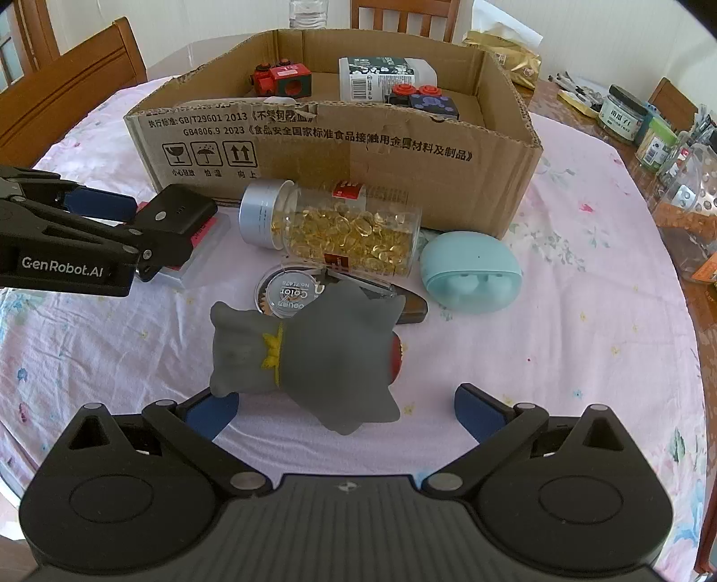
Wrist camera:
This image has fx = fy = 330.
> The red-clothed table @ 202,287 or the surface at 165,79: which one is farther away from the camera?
can't see any red-clothed table
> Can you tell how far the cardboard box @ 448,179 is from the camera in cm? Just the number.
16.1
